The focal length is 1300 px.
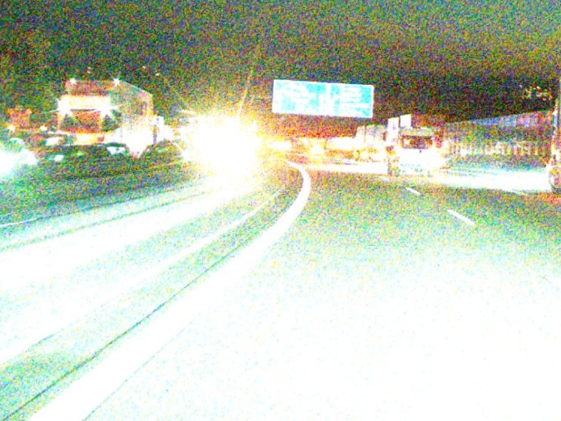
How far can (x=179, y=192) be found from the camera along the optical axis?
2102cm

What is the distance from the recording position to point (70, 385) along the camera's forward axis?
28.6ft

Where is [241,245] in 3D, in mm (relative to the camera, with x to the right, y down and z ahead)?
(-598, 515, 20997)

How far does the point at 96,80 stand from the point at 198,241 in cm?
4255

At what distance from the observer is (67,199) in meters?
13.6

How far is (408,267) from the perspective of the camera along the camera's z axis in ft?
55.4

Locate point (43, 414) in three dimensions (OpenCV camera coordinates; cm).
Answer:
(-134, 111, 776)

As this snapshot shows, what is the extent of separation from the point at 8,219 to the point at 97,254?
5.37 m

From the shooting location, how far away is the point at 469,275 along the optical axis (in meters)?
16.0

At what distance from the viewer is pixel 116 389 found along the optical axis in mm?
8526

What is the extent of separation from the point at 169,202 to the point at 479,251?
4.87 m

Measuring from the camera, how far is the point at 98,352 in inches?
402

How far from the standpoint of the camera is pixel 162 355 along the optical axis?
32.6 feet

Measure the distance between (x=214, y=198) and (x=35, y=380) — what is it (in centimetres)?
1981

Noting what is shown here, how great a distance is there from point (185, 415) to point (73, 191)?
6134 millimetres

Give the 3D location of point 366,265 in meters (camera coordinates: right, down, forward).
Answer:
(1.15, 0.69, 17.44)

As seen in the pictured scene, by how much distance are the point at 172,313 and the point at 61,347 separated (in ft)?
7.06

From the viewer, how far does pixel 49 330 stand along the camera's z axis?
10758 millimetres
